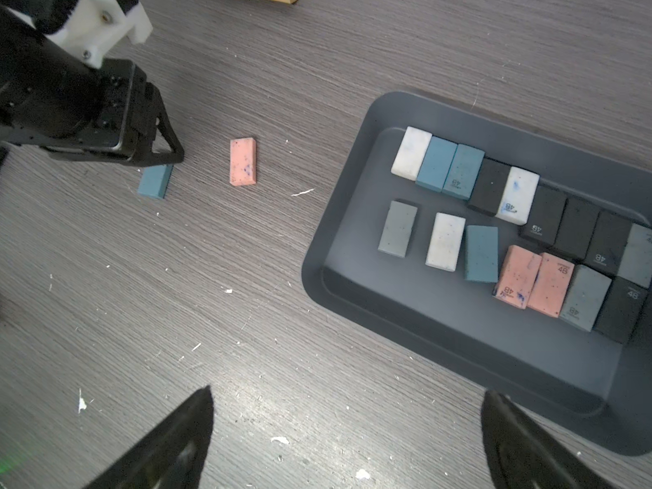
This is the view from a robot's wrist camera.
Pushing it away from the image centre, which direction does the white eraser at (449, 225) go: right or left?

Right.

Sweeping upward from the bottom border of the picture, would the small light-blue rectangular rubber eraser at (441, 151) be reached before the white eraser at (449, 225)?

No.

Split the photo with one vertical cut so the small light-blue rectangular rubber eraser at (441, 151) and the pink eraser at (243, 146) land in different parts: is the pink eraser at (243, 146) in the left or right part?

Left.

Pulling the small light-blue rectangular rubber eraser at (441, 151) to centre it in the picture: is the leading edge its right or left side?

Left.

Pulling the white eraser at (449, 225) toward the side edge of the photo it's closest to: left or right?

Right.

